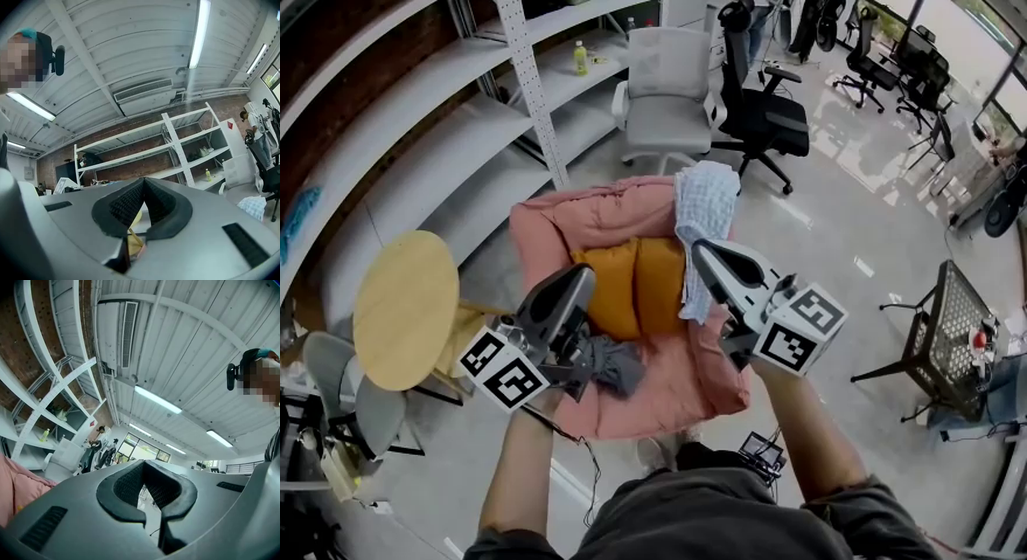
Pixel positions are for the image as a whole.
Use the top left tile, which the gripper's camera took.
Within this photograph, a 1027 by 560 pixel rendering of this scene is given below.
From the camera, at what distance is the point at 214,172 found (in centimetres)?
134.8

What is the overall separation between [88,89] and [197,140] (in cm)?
281.6

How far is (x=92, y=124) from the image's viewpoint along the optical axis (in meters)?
2.623

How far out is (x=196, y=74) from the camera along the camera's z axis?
1566 millimetres

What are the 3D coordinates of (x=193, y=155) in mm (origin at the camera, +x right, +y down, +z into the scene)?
(1029, 316, 1388)

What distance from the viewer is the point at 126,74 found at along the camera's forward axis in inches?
55.09

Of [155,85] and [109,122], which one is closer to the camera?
[155,85]

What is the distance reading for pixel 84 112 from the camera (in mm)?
2047

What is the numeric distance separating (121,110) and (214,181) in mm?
2599

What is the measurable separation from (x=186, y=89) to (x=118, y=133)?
228.5cm

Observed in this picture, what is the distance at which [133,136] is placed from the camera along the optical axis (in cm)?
181.5

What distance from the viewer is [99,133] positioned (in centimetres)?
245.4

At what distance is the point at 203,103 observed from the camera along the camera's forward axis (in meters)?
2.106

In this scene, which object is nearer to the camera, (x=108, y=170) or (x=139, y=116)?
(x=108, y=170)

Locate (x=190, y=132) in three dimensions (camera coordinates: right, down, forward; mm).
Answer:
(1324, -205, 1936)

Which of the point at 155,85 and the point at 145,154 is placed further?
the point at 155,85

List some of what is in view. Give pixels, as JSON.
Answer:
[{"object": "checked cloth", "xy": [254, 206]}]

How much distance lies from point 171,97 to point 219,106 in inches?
74.70
